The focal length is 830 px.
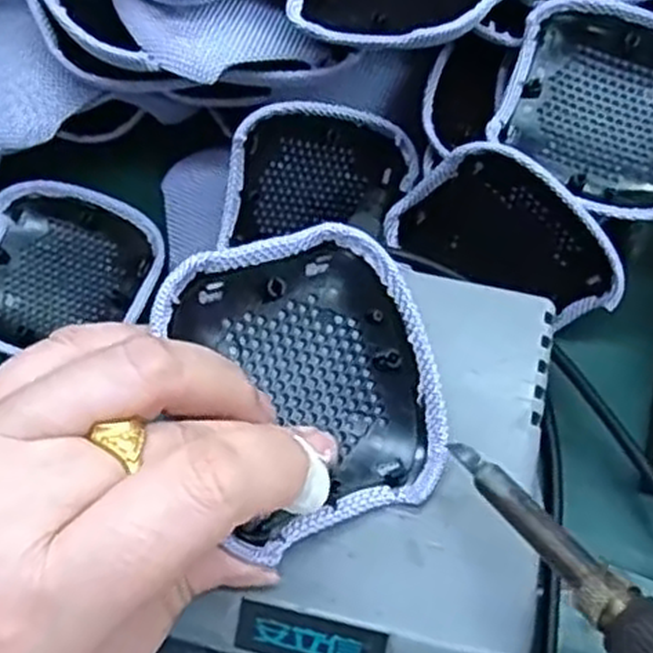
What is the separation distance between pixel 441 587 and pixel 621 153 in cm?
18.9

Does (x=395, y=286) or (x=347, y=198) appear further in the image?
(x=347, y=198)

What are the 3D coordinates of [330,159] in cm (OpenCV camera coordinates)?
(0.2, -6.9, 34.1)

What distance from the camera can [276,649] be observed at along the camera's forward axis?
227 mm

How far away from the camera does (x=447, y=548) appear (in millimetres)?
231

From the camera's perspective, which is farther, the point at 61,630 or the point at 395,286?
the point at 395,286

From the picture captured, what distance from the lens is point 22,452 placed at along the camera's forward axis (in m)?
0.171

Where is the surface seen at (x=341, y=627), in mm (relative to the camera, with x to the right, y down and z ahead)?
(4, 80, 222)

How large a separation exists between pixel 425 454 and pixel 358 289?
0.170 feet

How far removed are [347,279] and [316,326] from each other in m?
0.016

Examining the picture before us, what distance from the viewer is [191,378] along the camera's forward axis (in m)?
0.188

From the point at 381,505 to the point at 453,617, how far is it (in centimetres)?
3.5

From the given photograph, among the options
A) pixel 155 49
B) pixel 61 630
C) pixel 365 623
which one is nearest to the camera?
pixel 61 630

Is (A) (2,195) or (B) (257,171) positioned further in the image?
(A) (2,195)

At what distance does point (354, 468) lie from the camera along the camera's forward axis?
237 mm

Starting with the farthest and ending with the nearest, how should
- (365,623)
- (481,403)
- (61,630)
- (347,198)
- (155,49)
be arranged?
1. (347,198)
2. (155,49)
3. (481,403)
4. (365,623)
5. (61,630)

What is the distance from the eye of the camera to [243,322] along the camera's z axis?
232 millimetres

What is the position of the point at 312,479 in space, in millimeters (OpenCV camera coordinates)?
(-3, 35, 189)

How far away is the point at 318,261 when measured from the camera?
23.7 centimetres

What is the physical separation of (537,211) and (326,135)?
9.0cm

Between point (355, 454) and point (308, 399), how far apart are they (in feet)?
0.068

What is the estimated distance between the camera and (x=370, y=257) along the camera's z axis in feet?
0.784

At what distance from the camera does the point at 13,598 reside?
15.5cm
